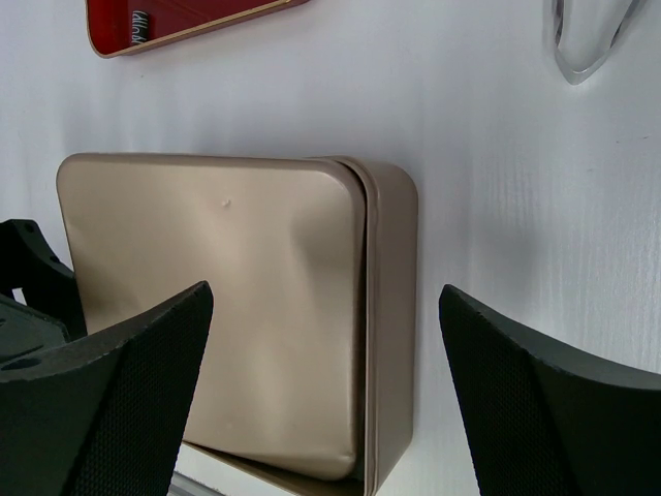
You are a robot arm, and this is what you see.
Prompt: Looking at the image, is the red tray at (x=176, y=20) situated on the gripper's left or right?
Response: left

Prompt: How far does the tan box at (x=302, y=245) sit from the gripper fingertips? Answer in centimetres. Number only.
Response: 4.2

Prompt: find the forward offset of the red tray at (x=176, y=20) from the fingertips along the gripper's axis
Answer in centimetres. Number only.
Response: 25.4

